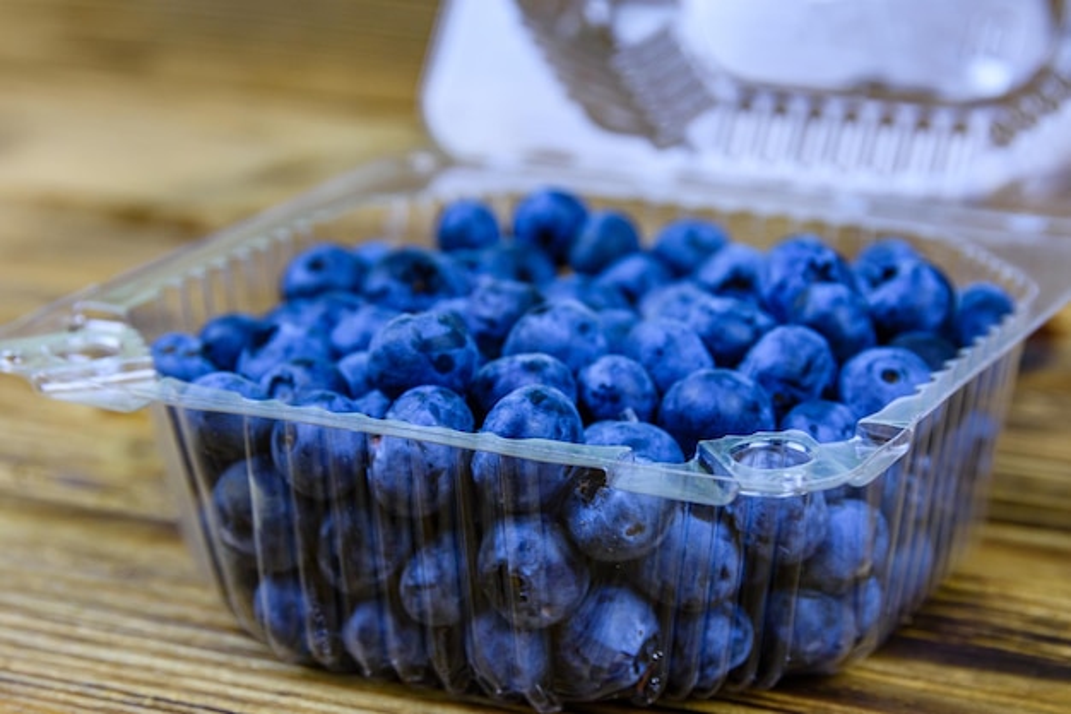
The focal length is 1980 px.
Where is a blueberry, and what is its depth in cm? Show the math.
Pixel: (526, 473)
Edges: (500, 511), (551, 387)
Size in pixels = √((551 - 500)² + (511 - 387)²) = 134 px
True size ≈ 1.6 cm
Depth = focal length · true size / size in pixels = 1980 · 1.6 / 134 = 23.6 cm
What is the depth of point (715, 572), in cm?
24.1
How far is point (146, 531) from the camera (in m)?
0.307
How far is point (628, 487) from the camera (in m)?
0.229
